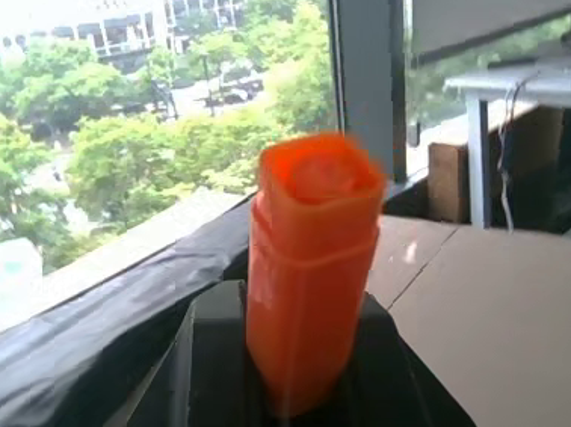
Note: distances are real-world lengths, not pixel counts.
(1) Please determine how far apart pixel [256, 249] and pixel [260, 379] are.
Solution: 0.016 metres
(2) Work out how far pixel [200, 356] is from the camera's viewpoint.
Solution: 0.068 metres
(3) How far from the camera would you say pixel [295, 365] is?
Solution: 0.065 metres
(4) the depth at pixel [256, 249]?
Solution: 0.064 metres
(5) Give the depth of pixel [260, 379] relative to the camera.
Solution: 0.069 metres
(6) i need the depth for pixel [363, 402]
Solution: 0.065 metres
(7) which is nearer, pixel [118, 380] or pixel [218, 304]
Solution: pixel [218, 304]
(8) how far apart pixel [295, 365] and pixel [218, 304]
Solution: 0.017 metres
